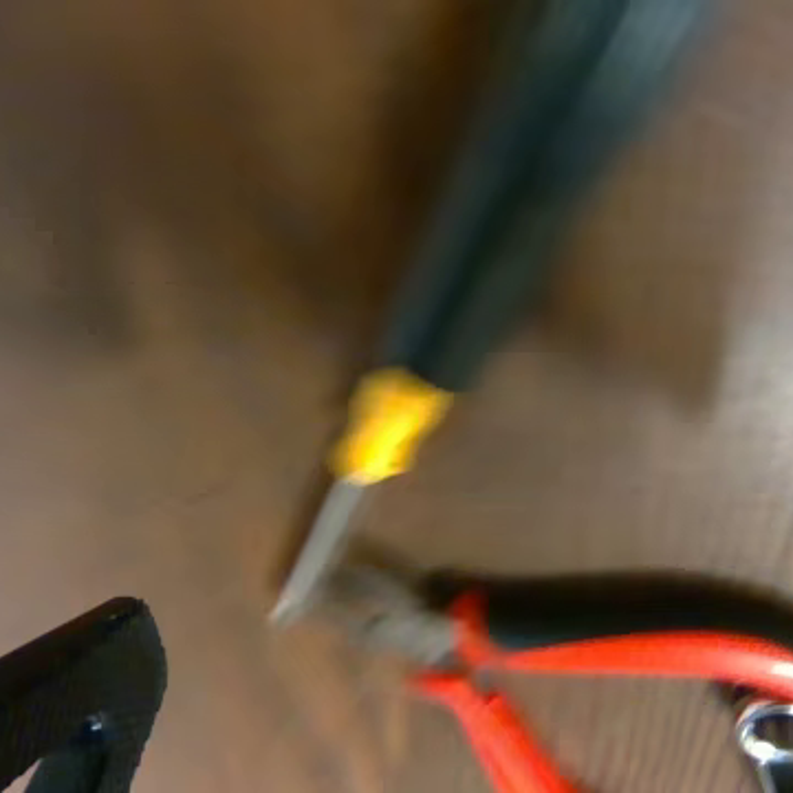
the pliers located at (624, 624) left or right of hand:
right
fingers to the pliers located at (624, 624) forward along the gripper's pointing direction:
3.8 cm
